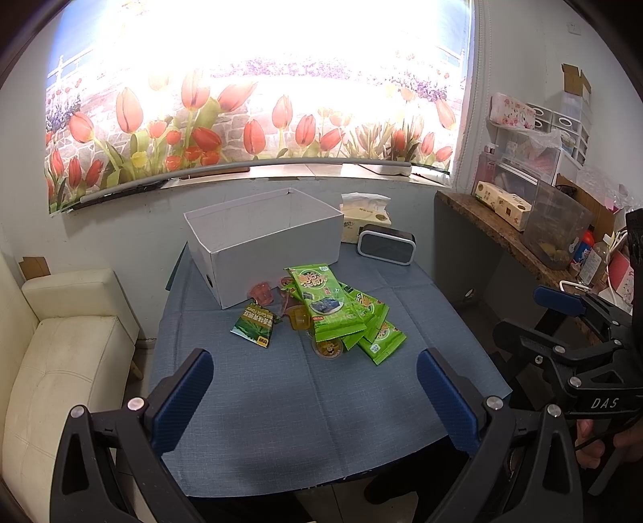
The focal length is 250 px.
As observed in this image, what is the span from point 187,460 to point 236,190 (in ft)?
2.210

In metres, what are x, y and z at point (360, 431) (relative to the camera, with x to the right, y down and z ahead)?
(0.056, 0.199, 0.273)

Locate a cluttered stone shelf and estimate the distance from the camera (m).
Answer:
(522,241), 0.529 m

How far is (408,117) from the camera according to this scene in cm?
65.7

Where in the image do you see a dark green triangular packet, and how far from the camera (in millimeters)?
(254, 323), 391 millimeters

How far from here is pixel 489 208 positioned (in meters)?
0.725

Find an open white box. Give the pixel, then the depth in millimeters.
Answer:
(265, 241), 409 millimeters

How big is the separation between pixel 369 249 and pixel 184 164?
0.546 metres

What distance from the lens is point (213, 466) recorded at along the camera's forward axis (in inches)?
8.48

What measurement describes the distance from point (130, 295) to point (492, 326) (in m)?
1.921

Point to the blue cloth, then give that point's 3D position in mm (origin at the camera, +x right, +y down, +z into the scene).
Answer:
[322,402], at (7, 168, 307)

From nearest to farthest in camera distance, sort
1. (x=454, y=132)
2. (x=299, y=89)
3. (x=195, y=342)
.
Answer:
(x=195, y=342), (x=299, y=89), (x=454, y=132)

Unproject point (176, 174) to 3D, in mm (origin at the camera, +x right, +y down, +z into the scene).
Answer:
(-386, -283, 554)

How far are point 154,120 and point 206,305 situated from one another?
513 mm

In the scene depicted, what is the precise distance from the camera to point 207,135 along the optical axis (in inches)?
20.91

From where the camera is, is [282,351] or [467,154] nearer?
[282,351]

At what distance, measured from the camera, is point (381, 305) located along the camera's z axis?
415 millimetres

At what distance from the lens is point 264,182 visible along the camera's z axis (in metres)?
0.681

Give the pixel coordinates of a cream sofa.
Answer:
(68, 346)

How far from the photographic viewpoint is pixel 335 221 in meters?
0.497

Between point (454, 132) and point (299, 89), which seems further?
point (454, 132)

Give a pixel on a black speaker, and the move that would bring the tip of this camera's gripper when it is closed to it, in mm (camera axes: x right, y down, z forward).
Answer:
[386,244], offset (164, -113, 434)

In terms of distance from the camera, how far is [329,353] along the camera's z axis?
359 mm
